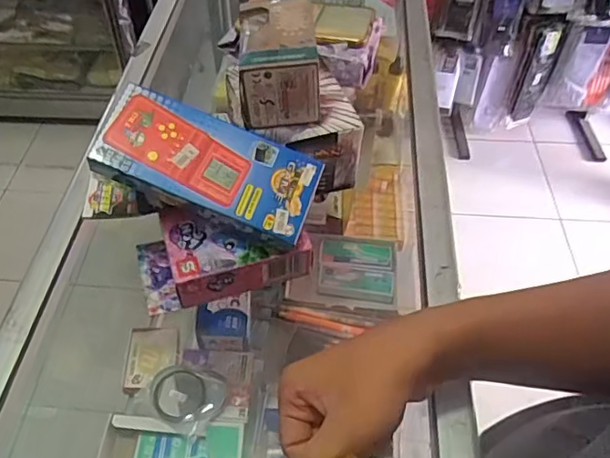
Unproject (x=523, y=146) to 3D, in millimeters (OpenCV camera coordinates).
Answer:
(786, -301, 2082)

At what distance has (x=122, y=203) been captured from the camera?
0.477m

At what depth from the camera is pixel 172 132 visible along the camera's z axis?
1.418 ft

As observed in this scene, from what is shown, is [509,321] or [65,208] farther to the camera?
[65,208]

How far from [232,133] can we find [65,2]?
1683mm

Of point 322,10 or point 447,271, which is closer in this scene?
point 447,271

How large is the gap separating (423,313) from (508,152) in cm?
185.5

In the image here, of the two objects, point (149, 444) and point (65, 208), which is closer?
point (65, 208)

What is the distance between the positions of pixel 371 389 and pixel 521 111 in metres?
1.887

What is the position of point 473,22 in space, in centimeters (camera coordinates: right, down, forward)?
(51.8, -64.5, 176.6)

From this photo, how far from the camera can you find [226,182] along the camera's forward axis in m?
0.432

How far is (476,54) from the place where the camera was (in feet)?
6.071

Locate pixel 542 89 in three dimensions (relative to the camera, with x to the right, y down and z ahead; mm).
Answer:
(793, -470, 1935)

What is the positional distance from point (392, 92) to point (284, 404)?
656mm

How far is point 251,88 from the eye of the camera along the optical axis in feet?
1.486

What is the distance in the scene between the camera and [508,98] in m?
1.980

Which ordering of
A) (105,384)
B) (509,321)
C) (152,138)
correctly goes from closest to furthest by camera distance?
(509,321), (152,138), (105,384)

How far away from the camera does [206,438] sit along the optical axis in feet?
1.915

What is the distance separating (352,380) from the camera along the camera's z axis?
13.30 inches

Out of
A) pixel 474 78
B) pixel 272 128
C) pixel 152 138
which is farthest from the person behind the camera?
pixel 474 78

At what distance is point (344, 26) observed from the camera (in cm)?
67.7

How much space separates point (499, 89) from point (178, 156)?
1760 mm

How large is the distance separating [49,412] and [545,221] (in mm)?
1699
